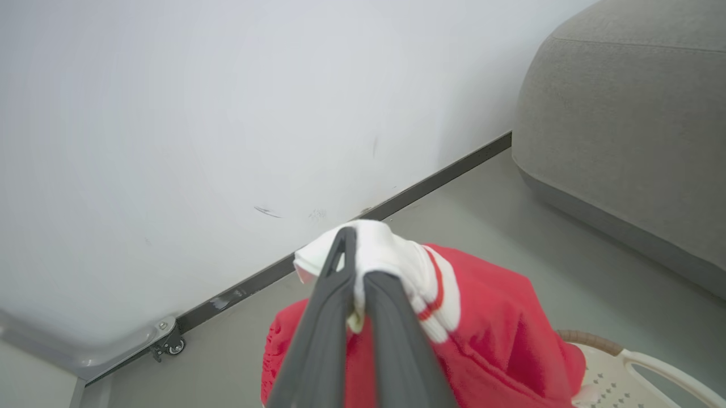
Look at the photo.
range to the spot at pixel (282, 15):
44 centimetres
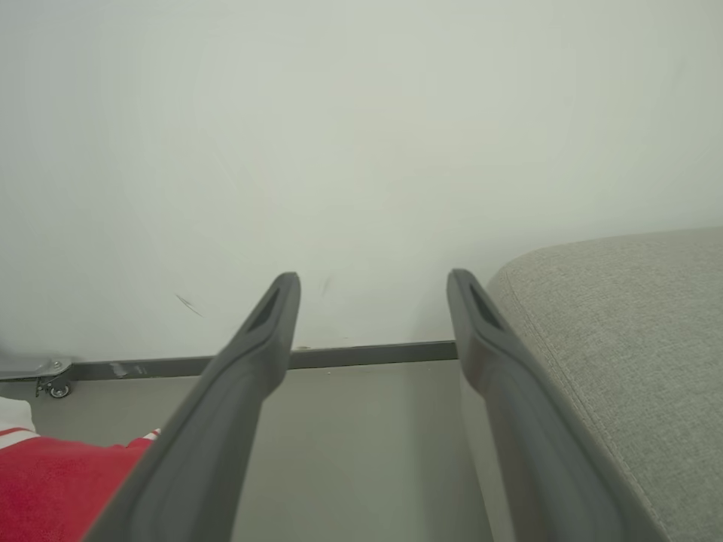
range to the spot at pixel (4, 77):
56 centimetres
